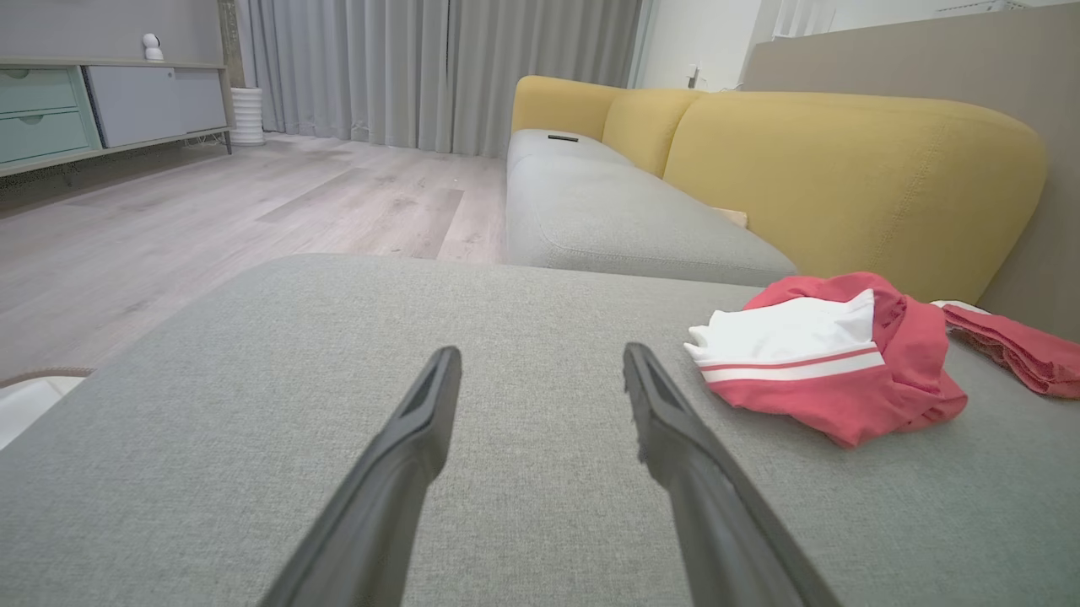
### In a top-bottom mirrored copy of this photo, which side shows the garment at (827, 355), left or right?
right

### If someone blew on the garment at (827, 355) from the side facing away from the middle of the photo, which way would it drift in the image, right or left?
left

